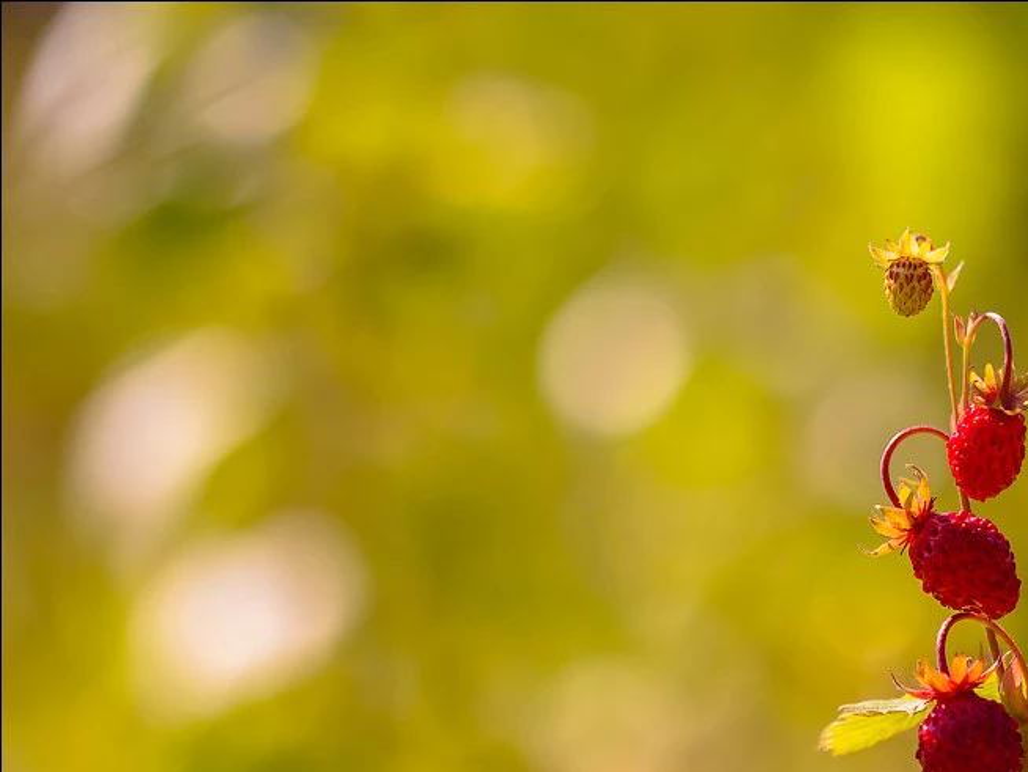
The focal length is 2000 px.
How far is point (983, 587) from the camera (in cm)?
19.6
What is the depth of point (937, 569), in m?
0.196
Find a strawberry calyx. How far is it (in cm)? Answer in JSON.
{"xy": [948, 680], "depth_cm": 20.3}
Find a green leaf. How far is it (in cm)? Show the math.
Location: (871, 724)
Opposite edges: (819, 742), (932, 702)
Apparent size = √((932 - 819)² + (742 - 702)²) = 120 px
Real size ≈ 1.2 cm
Distance from the camera = focal length × real size / apparent size = 2000 × 1.2 / 120 = 20.0 cm
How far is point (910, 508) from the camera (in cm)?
20.4
